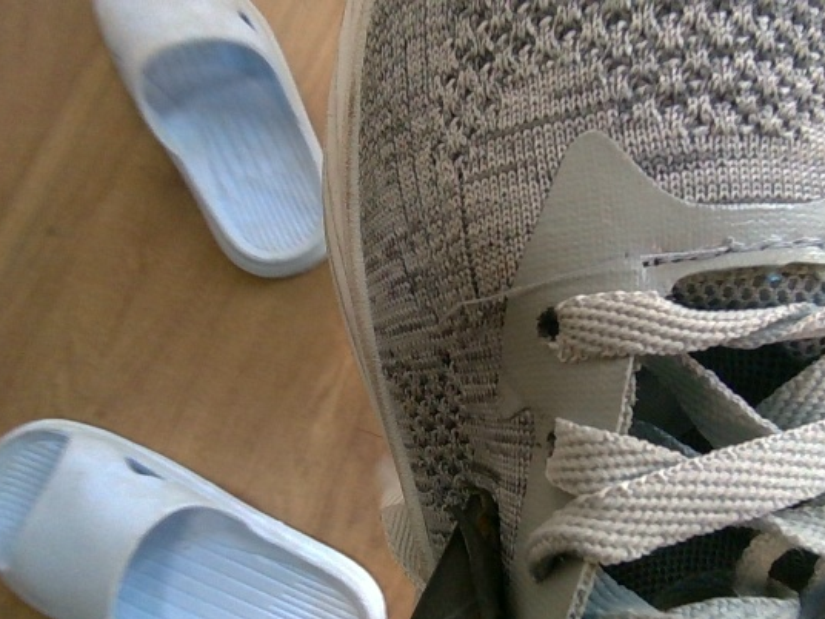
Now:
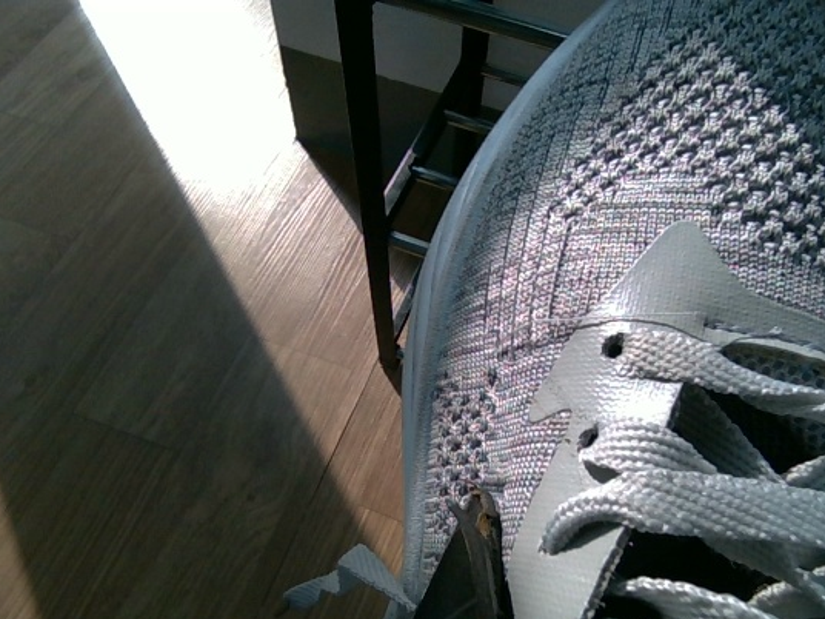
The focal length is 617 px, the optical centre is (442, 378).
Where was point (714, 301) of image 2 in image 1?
moved
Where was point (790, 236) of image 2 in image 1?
moved
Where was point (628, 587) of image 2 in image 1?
moved
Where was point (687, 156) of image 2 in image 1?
moved
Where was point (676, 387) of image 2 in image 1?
moved
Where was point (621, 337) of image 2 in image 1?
moved
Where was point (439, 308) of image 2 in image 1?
moved
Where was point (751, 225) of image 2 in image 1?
moved
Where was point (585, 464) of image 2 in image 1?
moved
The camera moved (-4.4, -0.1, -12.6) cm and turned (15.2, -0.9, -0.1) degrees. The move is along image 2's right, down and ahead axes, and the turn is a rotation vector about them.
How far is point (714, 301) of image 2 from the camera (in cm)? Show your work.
Match in image 1: it moved, so can't triangulate
Depth: about 8.8 cm
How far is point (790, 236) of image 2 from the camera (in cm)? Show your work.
Match in image 1: it moved, so can't triangulate
Depth: about 9.5 cm
